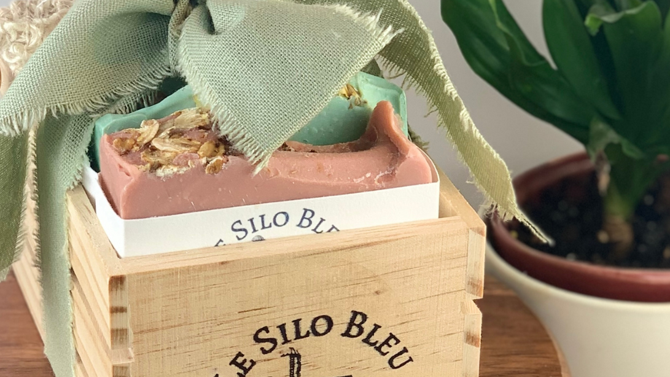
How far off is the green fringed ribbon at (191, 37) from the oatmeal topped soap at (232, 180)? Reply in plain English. Straight line: 3.7cm.
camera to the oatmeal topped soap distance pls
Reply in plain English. It's roughly 44.7cm from the lens.
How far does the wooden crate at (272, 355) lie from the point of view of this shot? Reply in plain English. Roughly 46.7cm from the viewpoint.
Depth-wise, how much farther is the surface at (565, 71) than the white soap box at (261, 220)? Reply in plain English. That's about 13.2cm.
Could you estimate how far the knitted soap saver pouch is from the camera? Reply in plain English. It's about 50.1cm away.
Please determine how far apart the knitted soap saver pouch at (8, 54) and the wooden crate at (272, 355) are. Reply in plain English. My estimate is 11.7cm.
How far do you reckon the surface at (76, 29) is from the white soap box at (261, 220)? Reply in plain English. Roughly 6.9cm.
